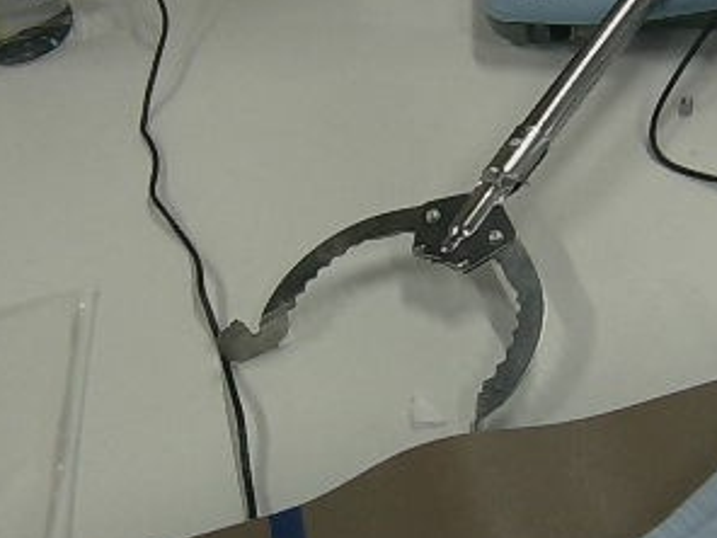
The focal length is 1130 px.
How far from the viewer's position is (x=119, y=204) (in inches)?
25.23

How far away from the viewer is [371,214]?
588 millimetres

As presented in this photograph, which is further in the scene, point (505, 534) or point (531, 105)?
point (531, 105)

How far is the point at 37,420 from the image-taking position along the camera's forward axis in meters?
0.537

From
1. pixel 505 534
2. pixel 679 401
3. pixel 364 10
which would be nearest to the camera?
pixel 505 534

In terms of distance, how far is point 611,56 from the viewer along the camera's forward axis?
1.897 feet

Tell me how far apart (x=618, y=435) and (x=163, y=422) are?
0.823ft

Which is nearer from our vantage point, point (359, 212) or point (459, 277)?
point (459, 277)

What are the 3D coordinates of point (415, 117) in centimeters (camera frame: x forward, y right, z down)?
(63.6, 3.2, -8.5)

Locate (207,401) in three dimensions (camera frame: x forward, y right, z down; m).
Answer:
(0.522, -0.069, 0.061)

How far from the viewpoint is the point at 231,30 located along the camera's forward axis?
0.744 m

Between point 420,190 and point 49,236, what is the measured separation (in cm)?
20.8

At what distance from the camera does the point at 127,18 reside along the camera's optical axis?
0.786 m

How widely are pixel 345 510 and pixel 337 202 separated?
288 mm

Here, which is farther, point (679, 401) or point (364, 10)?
point (364, 10)

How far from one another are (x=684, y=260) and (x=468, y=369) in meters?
0.115

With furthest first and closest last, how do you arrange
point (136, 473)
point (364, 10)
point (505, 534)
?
point (364, 10) → point (136, 473) → point (505, 534)

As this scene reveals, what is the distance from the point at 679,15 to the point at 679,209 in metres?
0.130

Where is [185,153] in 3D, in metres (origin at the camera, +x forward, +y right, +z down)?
(0.662, -0.100, -0.066)

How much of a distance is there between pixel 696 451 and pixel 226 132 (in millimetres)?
410

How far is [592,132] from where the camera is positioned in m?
0.593

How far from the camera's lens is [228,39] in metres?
0.738

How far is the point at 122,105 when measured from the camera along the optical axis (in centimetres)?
71.1
